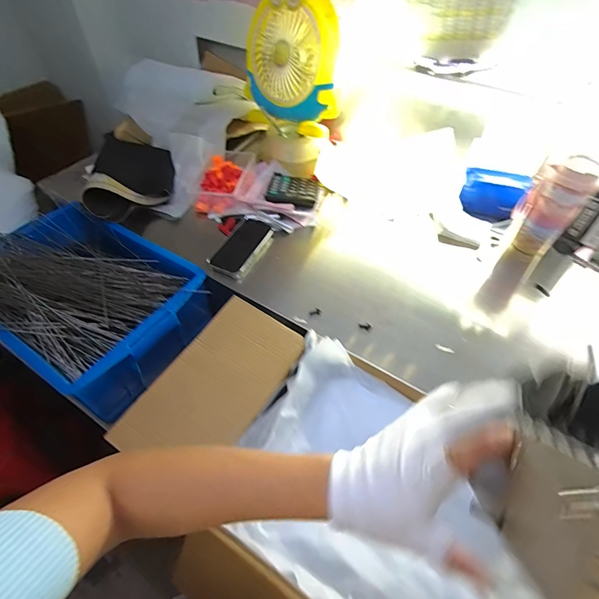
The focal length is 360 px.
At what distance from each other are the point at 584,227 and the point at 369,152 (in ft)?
1.79

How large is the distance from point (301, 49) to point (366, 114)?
0.26 metres

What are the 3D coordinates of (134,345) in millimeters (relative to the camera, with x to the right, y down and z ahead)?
(-260, 72, 566)

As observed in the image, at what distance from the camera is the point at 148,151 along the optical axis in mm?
885

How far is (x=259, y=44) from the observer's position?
828 mm

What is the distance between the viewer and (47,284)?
61.5 centimetres

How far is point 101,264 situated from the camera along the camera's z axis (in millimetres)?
651

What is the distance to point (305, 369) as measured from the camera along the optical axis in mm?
544

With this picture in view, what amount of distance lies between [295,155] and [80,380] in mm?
652

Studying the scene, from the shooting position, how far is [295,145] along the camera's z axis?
875 millimetres

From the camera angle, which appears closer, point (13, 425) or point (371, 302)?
point (371, 302)

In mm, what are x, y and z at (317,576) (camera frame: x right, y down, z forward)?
(23, 347, 452)

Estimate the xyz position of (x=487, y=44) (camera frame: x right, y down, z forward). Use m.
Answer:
(0.374, -0.507, 0.717)

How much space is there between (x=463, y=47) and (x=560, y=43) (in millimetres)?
168

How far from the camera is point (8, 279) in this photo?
1.951 feet

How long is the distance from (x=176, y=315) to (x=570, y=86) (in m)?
0.86

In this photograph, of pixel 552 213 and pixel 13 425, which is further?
pixel 13 425

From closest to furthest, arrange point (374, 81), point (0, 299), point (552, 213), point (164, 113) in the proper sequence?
1. point (0, 299)
2. point (552, 213)
3. point (374, 81)
4. point (164, 113)

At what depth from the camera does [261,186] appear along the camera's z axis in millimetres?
857

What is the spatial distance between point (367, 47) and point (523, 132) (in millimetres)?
415

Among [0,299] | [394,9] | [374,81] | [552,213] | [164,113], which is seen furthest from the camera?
[164,113]

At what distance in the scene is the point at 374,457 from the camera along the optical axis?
295mm

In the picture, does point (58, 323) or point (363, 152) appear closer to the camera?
point (58, 323)
